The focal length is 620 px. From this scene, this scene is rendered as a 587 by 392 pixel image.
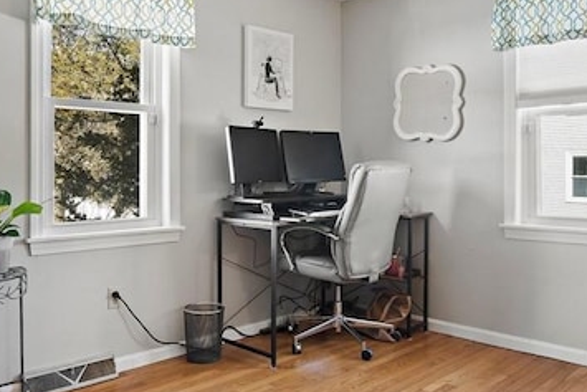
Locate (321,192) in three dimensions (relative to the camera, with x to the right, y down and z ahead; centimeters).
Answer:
(20, -3, 439)

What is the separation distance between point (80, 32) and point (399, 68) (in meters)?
2.20

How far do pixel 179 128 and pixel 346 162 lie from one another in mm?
1528

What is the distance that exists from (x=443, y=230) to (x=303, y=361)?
1.32 m

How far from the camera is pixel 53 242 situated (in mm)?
3134

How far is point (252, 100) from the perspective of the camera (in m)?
4.06

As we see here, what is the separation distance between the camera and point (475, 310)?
13.2ft

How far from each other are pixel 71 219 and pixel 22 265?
14.4 inches

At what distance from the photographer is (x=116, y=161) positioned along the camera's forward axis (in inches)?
138

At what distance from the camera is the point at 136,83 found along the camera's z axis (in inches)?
140

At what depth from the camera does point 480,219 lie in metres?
3.98

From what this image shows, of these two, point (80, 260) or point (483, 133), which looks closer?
point (80, 260)

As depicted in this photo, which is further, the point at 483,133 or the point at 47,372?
the point at 483,133

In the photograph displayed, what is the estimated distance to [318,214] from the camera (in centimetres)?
368

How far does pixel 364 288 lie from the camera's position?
456cm

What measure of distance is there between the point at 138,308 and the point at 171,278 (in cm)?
26

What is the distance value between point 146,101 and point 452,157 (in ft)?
6.58

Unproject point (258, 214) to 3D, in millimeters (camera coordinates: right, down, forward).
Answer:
(-212, 109, 3763)

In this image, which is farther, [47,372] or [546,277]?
[546,277]

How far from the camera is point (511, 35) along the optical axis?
3.68 meters

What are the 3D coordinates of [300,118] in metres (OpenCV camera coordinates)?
(0.05, -0.56, 4.42)
